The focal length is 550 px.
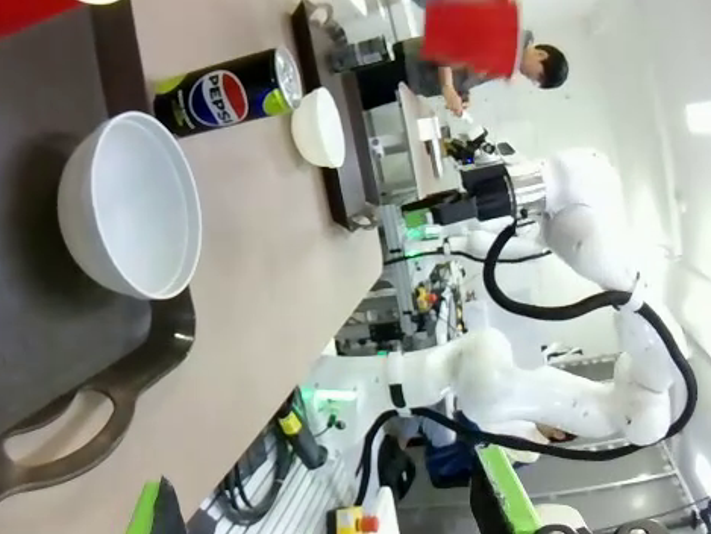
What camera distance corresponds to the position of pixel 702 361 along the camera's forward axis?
3.65 metres

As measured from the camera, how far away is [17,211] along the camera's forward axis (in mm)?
270

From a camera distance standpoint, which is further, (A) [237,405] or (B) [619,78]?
(B) [619,78]

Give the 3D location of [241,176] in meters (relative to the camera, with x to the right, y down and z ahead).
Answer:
(-0.122, -0.098, 0.583)

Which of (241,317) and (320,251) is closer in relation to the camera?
(241,317)

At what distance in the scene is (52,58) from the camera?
0.999ft

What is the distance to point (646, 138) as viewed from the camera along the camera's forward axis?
4.06 metres

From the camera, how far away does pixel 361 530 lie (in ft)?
3.68

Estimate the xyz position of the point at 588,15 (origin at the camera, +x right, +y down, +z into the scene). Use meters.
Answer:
(2.216, -2.290, 4.437)

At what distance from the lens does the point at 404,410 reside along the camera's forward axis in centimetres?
107.0

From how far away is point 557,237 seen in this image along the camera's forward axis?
76.2cm

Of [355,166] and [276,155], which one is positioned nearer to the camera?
[276,155]

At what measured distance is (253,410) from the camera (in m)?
0.53

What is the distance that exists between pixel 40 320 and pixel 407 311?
2.55 meters

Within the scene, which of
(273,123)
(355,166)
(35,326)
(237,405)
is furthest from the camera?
(355,166)

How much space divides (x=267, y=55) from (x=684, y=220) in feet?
13.72

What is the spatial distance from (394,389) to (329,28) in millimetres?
700

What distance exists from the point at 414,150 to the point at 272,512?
211.7cm

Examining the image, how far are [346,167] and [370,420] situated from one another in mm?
507

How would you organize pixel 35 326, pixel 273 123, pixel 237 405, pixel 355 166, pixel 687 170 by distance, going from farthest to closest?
1. pixel 687 170
2. pixel 355 166
3. pixel 273 123
4. pixel 237 405
5. pixel 35 326

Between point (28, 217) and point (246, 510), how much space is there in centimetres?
62.8

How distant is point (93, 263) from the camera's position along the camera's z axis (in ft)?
0.91

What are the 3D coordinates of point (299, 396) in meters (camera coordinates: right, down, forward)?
(-0.101, 0.241, 0.999)
